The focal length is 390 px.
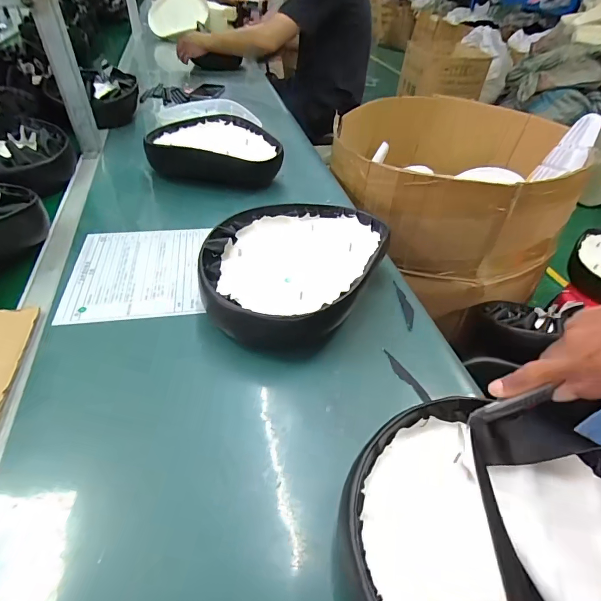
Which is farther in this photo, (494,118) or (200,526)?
(494,118)

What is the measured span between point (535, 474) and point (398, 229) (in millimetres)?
608

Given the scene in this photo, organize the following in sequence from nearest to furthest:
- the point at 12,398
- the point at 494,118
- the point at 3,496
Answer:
the point at 3,496 < the point at 12,398 < the point at 494,118

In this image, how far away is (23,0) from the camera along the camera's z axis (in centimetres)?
67.8

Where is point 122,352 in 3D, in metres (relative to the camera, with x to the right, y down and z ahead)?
(-0.211, 0.062, 0.457)

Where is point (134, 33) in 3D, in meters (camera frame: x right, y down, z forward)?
(-0.899, -1.449, 2.097)

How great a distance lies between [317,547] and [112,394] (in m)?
0.256

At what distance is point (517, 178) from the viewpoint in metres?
1.093

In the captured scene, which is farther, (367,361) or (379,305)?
(379,305)

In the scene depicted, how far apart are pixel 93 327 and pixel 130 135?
2.539ft

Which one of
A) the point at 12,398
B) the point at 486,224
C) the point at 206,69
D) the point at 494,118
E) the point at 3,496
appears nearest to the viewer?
the point at 3,496

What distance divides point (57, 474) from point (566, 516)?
0.434m

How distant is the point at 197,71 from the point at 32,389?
1.484m

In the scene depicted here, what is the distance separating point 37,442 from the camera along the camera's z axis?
371mm

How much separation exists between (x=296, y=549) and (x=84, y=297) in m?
0.411

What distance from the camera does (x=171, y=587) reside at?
301 mm

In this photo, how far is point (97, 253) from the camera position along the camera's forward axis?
1.957 ft

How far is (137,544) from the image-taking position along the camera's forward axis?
1.054ft

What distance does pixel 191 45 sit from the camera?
1458mm

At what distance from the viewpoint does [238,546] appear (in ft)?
1.075

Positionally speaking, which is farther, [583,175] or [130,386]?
[583,175]

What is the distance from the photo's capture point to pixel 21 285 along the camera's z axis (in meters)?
0.572

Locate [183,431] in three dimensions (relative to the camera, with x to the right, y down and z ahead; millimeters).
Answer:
(-119, 134, 394)
